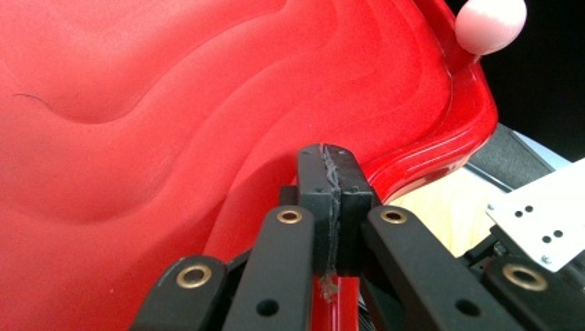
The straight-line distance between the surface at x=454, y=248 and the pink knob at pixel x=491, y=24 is 39.6 centimetres.
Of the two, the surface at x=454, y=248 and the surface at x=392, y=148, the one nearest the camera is the surface at x=392, y=148.
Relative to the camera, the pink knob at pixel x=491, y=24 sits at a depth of 14.0 centimetres.
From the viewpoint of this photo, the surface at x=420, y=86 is 15.6 centimetres away.
